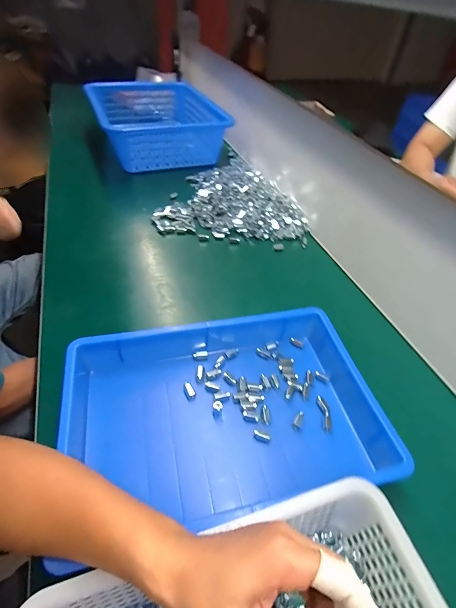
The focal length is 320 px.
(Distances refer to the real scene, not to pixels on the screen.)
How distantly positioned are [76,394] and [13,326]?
55.2cm

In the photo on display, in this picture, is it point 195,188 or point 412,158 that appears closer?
point 195,188

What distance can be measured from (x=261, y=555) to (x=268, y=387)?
264 millimetres

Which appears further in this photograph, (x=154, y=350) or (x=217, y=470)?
(x=154, y=350)

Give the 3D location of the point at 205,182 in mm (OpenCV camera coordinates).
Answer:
(-62, -329, 863)

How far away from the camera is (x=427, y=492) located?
463 mm

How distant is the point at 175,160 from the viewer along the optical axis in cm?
91.8

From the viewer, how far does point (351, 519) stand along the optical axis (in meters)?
0.319

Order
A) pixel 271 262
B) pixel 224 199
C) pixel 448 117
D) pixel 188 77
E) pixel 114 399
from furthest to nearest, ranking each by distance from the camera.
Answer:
pixel 188 77
pixel 448 117
pixel 224 199
pixel 271 262
pixel 114 399

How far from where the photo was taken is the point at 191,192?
0.830m

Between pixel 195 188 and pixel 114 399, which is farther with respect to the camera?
pixel 195 188

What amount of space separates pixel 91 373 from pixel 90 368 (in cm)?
1.1

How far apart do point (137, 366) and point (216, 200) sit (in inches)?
19.21

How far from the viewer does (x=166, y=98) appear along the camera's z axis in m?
1.126

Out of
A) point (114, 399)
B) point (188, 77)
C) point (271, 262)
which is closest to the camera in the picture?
point (114, 399)

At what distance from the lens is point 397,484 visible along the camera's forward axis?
0.491m

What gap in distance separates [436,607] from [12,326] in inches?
37.19

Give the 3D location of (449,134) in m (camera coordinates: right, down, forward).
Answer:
(0.669, -0.513, 0.957)

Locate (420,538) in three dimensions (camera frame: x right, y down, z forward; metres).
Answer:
(0.271, 0.329, 0.445)

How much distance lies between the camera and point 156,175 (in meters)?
0.887

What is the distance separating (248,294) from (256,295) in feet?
0.064

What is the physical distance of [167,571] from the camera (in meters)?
0.203

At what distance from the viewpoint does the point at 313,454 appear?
0.392m
